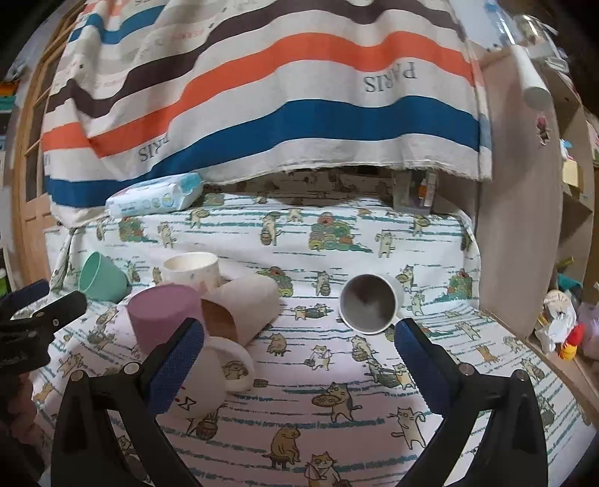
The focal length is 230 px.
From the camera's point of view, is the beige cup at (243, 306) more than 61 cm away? No.
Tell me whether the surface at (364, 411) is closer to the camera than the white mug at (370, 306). Yes.
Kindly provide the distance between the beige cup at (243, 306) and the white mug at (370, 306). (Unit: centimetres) 20.0
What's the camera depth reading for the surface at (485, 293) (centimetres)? 32.9
